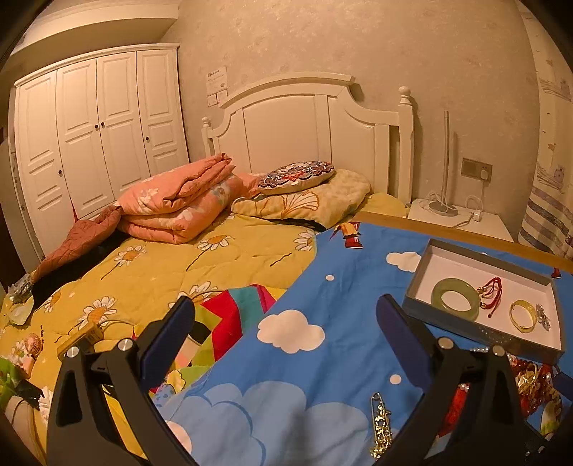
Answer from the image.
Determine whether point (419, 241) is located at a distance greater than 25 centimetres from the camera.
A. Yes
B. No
A.
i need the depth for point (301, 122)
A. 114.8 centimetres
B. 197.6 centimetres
A.
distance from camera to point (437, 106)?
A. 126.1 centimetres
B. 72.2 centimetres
B.
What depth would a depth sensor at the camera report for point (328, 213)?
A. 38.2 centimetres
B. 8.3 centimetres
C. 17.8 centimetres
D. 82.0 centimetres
D.
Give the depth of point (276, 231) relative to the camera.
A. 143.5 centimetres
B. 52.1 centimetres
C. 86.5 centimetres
C.
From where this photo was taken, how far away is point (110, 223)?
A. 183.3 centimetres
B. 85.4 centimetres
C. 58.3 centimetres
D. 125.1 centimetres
B.
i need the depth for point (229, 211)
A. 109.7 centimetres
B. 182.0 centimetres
A.
